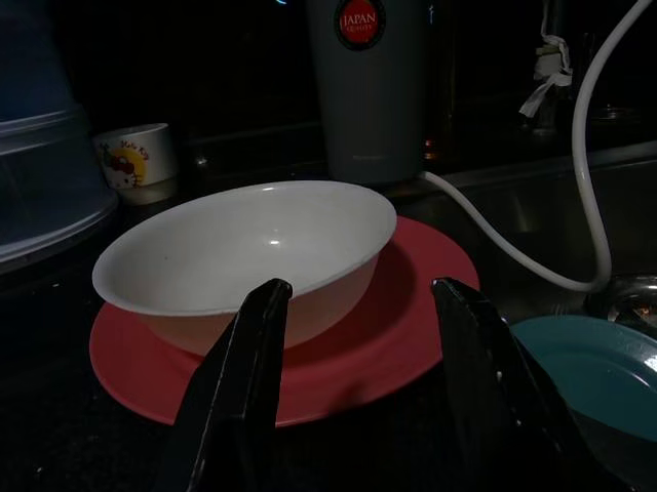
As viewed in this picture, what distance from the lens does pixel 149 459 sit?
17.0cm

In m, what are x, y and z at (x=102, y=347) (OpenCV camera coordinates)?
(-0.115, 0.054, 0.211)

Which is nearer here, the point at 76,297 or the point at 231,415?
the point at 231,415

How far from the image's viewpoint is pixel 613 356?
397 mm

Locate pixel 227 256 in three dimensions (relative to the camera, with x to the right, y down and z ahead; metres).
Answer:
(-0.069, 0.010, 0.280)

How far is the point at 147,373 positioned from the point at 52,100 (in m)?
0.339

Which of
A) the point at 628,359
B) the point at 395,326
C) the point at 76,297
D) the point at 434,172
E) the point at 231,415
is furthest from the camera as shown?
the point at 434,172

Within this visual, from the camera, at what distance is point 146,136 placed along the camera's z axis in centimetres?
45.7

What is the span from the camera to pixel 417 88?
418mm

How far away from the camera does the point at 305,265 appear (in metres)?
0.269

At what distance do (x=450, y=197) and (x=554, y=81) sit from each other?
19.2 cm

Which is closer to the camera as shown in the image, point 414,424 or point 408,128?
point 414,424

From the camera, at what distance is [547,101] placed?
0.527 m

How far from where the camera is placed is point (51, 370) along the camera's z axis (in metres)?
0.228

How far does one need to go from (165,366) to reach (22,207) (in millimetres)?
275

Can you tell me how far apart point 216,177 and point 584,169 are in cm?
41.0

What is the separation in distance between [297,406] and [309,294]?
43 millimetres

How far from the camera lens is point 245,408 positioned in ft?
0.215

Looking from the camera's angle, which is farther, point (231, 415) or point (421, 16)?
point (421, 16)

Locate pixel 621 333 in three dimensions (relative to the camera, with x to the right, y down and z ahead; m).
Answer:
(0.282, 0.090, 0.406)

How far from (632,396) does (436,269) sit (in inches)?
10.27

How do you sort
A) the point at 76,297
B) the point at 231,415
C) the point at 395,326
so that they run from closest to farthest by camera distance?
the point at 231,415 → the point at 395,326 → the point at 76,297

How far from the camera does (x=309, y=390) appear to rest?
17.7cm
